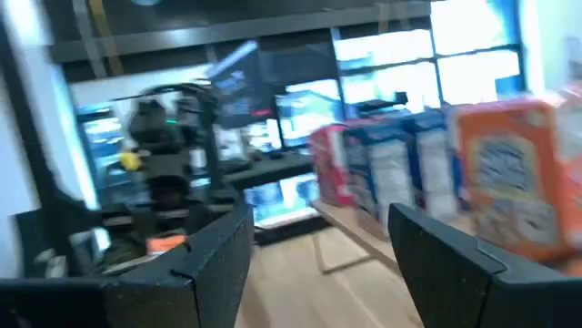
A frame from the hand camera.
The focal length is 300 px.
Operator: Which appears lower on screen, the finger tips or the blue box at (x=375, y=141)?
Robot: The finger tips are lower in the frame.
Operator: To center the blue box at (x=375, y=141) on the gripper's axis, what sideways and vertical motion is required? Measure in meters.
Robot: Shift 0.069m to the right and 0.027m down.
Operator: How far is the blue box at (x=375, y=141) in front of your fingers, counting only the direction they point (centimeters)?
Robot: 19.0cm more.
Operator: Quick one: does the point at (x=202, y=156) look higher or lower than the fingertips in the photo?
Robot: In the photo, the point at (x=202, y=156) appears higher than the fingertips.
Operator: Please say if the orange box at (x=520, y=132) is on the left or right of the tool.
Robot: Looks like right.
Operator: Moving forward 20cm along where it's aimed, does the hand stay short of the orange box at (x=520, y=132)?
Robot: no
